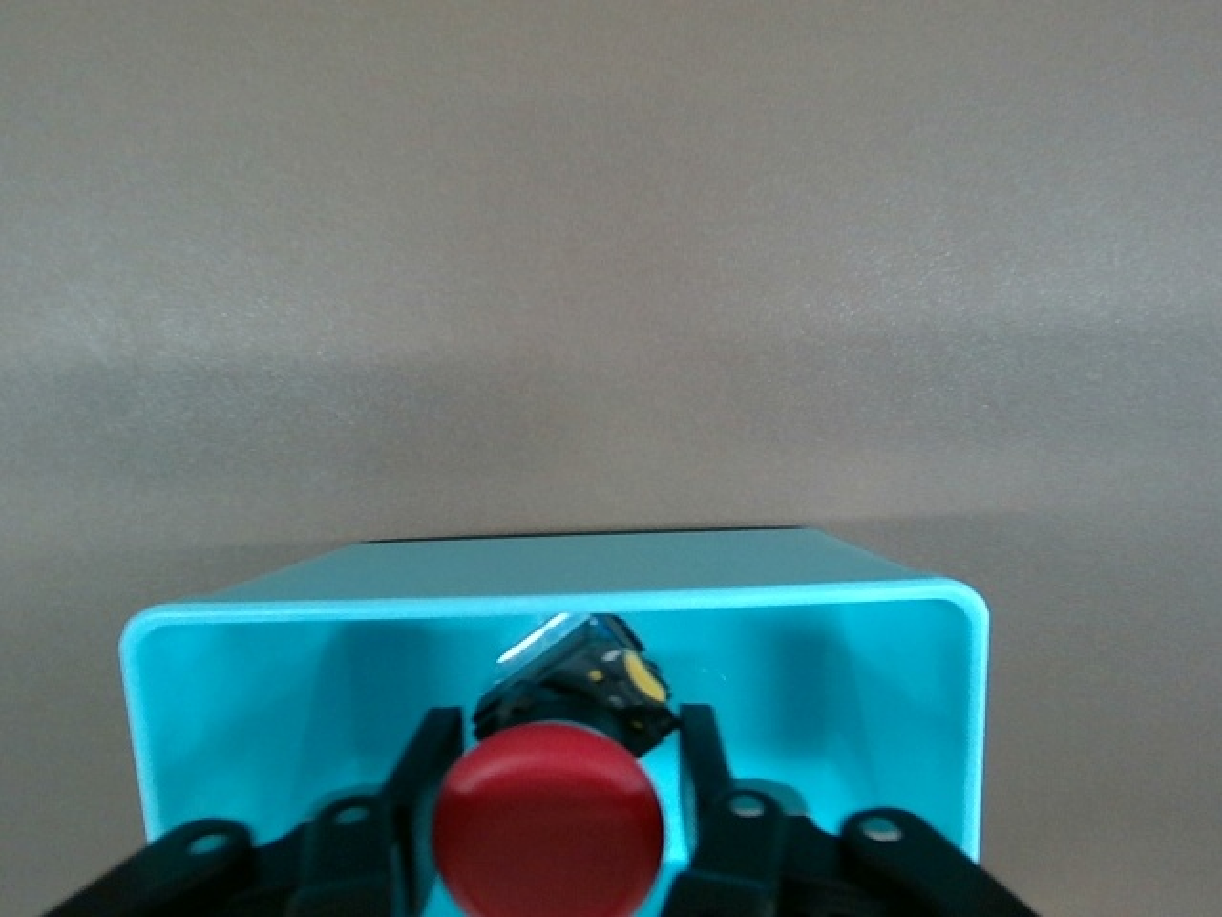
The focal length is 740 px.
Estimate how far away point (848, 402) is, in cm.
19.1
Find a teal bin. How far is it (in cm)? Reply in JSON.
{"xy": [281, 686], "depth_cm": 17.2}
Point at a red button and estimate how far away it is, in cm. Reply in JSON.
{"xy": [548, 812], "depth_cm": 12.6}
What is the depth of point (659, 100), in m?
0.180
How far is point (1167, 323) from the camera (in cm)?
18.7
